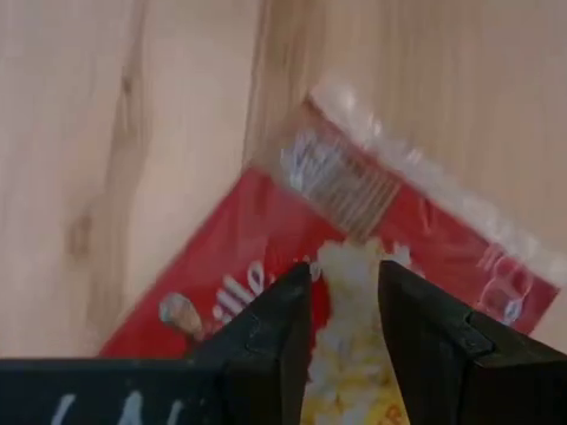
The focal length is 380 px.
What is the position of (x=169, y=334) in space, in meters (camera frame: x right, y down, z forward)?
(-0.036, 0.039, 0.124)

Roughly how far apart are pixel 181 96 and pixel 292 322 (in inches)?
4.30

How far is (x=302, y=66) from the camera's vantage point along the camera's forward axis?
151mm

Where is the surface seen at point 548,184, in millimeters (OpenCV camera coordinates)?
(106, -11, 145)

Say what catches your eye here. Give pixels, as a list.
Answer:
- popcorn bag [403,255]

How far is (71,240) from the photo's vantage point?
14.1 cm

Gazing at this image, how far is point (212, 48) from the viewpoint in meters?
0.151

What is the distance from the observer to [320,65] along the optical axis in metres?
0.151

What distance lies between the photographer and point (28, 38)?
0.497ft

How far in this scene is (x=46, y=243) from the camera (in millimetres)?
141

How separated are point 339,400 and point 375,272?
4.2 cm

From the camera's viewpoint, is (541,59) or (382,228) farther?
(541,59)

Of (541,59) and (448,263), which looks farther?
(541,59)

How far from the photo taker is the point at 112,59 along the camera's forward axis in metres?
0.150

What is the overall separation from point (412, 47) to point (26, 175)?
0.508 feet

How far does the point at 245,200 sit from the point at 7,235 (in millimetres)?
87

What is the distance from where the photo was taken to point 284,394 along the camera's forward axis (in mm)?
63
